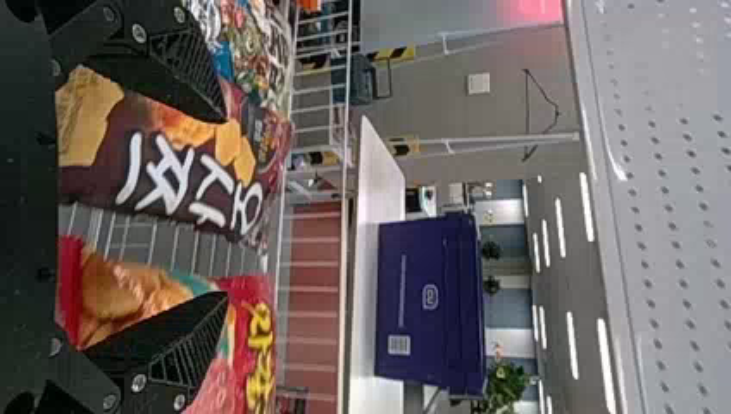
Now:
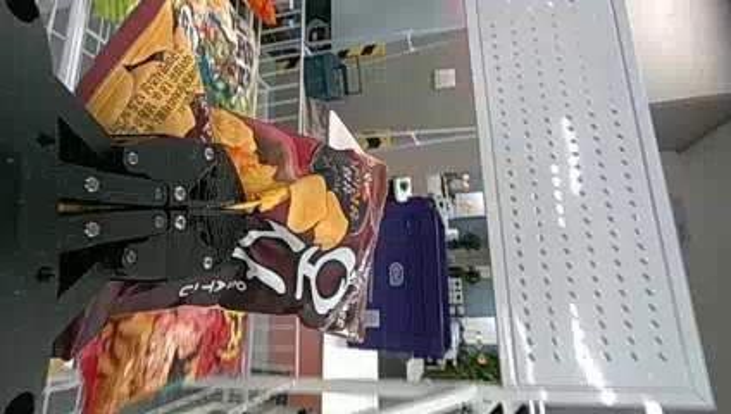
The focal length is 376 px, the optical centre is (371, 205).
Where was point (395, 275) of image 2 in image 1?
[429, 298]
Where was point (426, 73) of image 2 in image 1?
[460, 77]
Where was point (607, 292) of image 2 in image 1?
out of view
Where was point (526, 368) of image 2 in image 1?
out of view
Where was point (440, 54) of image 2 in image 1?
[475, 58]
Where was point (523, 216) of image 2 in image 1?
[654, 269]
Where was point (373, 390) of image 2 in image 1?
out of view
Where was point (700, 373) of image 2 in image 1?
out of view
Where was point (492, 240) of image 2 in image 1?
[608, 301]
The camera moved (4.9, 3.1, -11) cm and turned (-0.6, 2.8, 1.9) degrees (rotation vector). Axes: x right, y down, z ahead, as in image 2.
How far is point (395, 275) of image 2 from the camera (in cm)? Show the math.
Match in image 1: (429, 298)
Lens distortion: small
Without the rotation = (429, 298) rotated by (0.6, -2.8, -1.9) degrees = (413, 292)
Parallax in x = 413 - 395 = 18 px
Pixels from centre = 413 - 371 = 42 px
Depth = (focal length × move right - pixels from centre × move ahead) / parallax = (376 × 4.9 - 42 × (-11)) / 18 = (1842.4 - (-462)) / 18 = 2304.4 / 18 = 128.0 cm
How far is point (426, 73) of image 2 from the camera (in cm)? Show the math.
Match in image 1: (460, 77)
Lens distortion: small
Without the rotation = (460, 77) rotated by (0.6, -2.8, -1.9) degrees = (437, 71)
Parallax in x = 437 - 426 = 11 px
Pixels from centre = 437 - 371 = 66 px
Depth = (focal length × move right - pixels from centre × move ahead) / parallax = (376 × 4.9 - 66 × (-11)) / 11 = (1842.4 - (-726)) / 11 = 2568.4 / 11 = 233.5 cm
